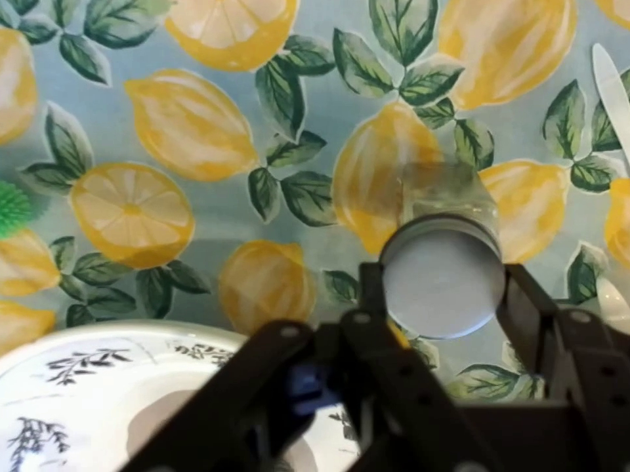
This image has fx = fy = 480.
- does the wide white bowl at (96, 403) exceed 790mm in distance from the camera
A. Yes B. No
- B. No
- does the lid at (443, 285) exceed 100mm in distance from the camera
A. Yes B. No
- A. Yes
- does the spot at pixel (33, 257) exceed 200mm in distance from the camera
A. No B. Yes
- B. Yes
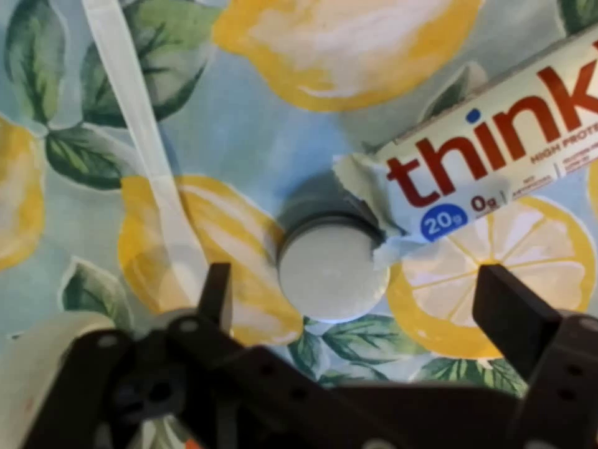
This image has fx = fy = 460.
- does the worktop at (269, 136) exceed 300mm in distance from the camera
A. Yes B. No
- B. No
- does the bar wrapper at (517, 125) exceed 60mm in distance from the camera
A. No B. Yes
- B. Yes
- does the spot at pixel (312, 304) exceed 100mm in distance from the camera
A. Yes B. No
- A. Yes
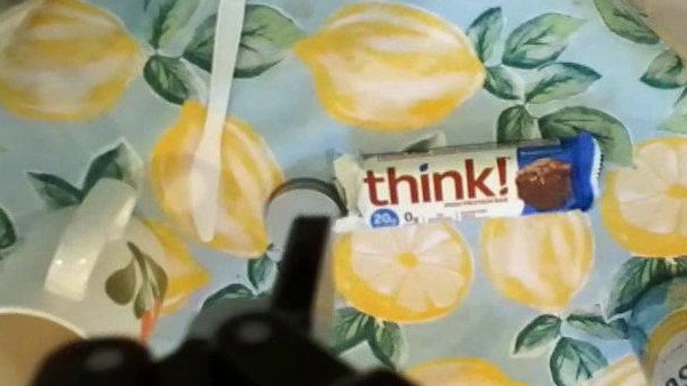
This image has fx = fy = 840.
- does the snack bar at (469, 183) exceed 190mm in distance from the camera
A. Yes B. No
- A. Yes
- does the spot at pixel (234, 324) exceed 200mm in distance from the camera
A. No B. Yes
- A. No
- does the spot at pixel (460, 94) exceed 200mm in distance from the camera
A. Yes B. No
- A. Yes
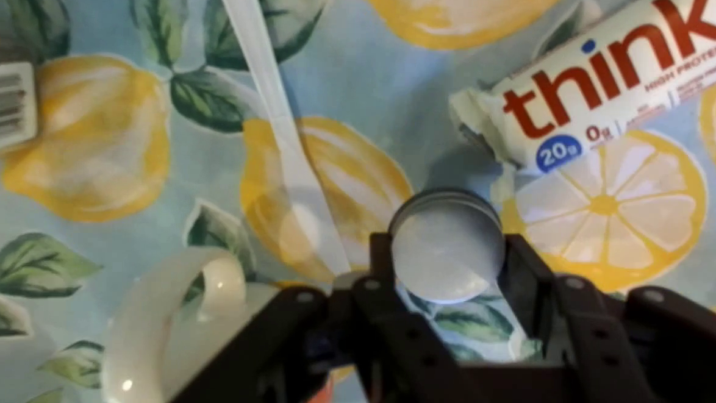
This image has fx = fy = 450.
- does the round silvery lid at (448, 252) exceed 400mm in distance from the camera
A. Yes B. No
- B. No
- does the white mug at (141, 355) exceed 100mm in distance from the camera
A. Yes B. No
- A. Yes
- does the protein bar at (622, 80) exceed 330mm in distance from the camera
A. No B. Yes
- A. No
